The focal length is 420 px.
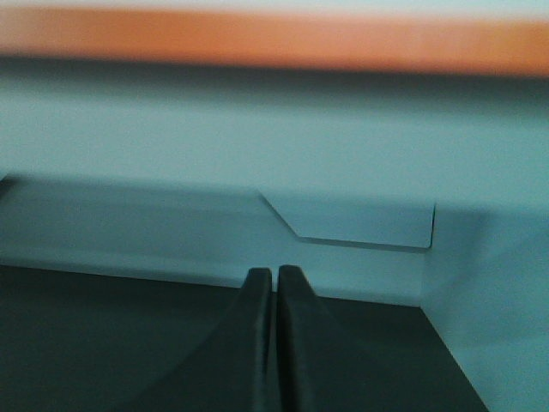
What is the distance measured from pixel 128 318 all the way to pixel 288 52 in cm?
65.3

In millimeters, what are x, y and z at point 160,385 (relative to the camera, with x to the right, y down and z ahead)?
(-18, 30, 66)

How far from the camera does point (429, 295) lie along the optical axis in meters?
0.82

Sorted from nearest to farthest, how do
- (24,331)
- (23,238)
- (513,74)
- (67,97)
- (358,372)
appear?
(358,372), (513,74), (67,97), (24,331), (23,238)

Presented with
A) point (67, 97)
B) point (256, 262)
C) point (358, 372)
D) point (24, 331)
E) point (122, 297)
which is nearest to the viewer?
point (358, 372)

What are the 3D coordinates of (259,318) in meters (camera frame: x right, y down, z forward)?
(-0.003, 0.027, 0.092)

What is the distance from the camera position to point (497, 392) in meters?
0.52

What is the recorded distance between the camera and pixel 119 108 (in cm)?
23.7

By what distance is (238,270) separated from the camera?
0.92m

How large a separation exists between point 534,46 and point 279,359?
177 millimetres

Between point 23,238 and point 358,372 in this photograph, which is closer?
point 358,372

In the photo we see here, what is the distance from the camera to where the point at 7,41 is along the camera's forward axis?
211 millimetres

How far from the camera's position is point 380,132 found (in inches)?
8.91

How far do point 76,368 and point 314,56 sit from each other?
544 mm

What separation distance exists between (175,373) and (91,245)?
3.212 feet

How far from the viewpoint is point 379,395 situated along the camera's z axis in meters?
0.07

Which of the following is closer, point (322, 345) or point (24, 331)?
point (322, 345)

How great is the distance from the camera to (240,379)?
0.223ft

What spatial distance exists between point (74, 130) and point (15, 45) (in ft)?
0.17

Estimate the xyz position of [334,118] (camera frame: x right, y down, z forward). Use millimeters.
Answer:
(32, -39, 226)

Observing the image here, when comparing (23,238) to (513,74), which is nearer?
(513,74)

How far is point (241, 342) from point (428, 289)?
2.716 ft

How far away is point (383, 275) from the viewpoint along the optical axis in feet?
2.86
